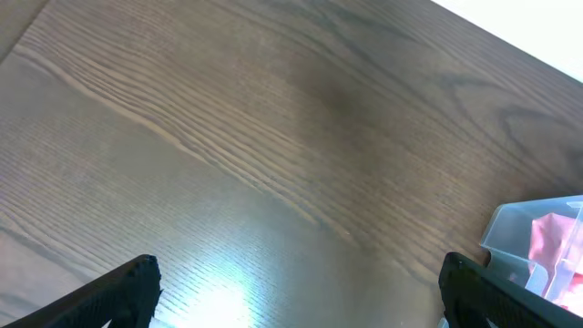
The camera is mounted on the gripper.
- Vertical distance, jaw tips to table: 11.0 in
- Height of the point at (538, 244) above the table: 2.3 in
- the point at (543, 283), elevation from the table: 2.9 in
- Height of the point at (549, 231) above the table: 2.6 in
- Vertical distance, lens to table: 14.8 in
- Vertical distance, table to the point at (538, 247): 2.3 in
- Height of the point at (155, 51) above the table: 0.0 in
